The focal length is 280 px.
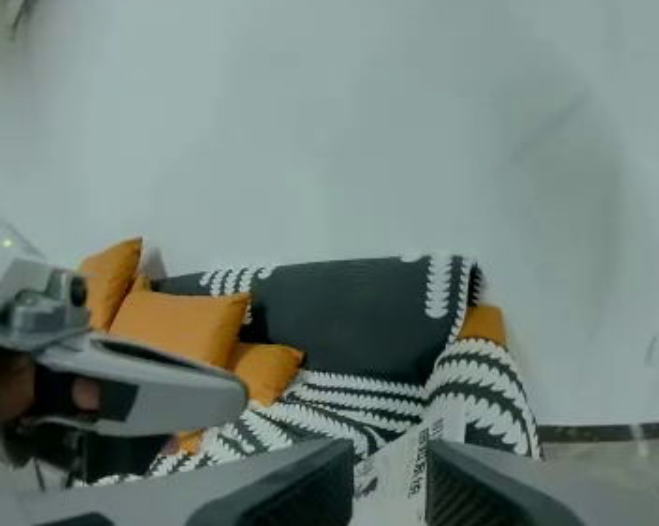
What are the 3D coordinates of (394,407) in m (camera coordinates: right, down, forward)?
(0.130, 0.304, 0.538)

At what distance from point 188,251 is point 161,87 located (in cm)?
54.2

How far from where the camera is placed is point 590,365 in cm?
48.5

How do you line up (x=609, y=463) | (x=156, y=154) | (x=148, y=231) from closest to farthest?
(x=609, y=463) → (x=156, y=154) → (x=148, y=231)

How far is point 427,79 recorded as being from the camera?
1.621ft

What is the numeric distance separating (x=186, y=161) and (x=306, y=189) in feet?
1.444

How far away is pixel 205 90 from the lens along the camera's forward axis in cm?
74.1

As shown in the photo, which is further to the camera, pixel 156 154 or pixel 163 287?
pixel 163 287

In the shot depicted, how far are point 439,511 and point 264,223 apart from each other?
75.7cm

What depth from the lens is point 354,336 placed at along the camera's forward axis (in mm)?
636

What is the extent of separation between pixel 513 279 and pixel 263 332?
0.659m

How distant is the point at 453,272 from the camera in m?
0.527

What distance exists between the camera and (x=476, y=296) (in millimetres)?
574

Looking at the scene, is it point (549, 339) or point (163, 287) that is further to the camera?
point (163, 287)

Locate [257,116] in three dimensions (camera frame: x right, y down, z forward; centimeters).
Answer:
(-18.5, -36.2, 69.1)

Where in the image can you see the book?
(394, 519)

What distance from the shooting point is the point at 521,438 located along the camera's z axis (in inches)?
9.54

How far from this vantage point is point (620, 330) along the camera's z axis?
43.0 cm
